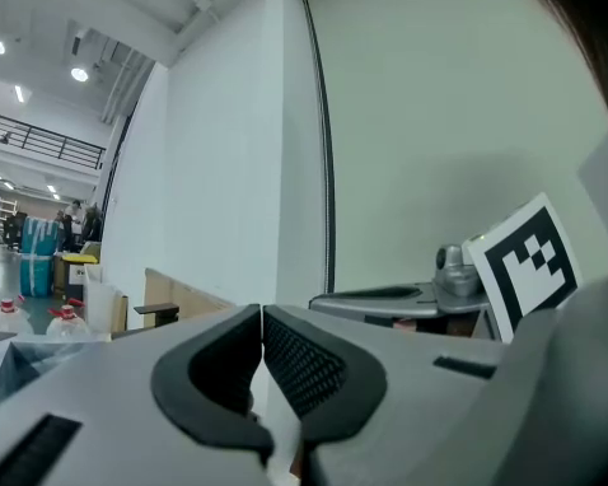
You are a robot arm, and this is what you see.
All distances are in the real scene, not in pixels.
measured distance pixel <204, 78> to pixel <88, 253>:
2.693 meters
measured distance pixel <260, 182> to pixel <104, 79>:
6.701 meters
measured distance pixel <220, 45> to pixel <246, 112>:
0.748 meters
front-most of pixel <88, 253>, pixel <204, 78>:
pixel <204, 78>
lens-to-pixel <246, 112> distance:
0.462 meters
pixel <104, 79> camera range:
2.150 meters
pixel <251, 124> distance from viewpoint:
0.420 meters
